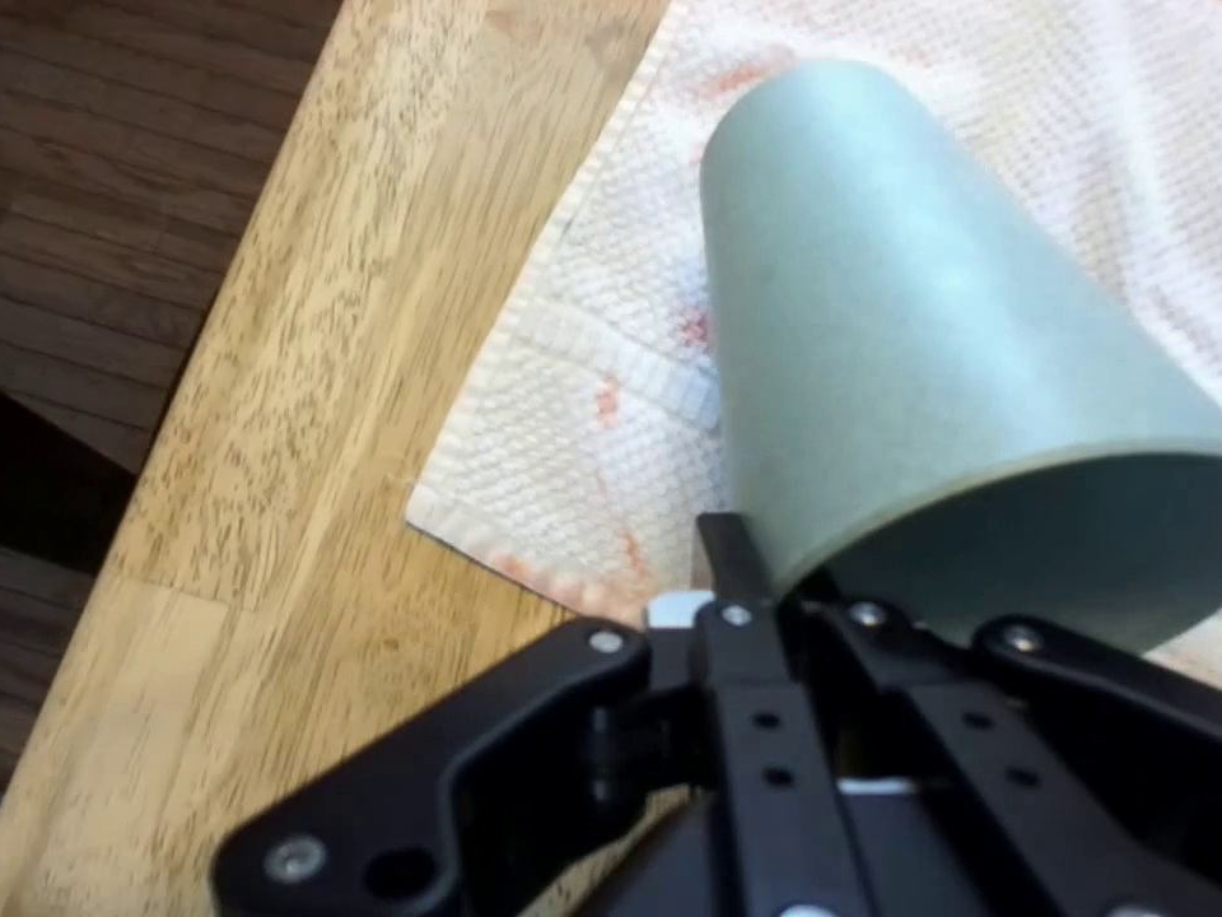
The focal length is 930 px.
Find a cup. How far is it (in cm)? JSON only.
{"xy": [945, 292], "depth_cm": 14.3}
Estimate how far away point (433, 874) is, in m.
0.086
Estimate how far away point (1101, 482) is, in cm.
16.9
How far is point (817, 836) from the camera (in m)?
0.079
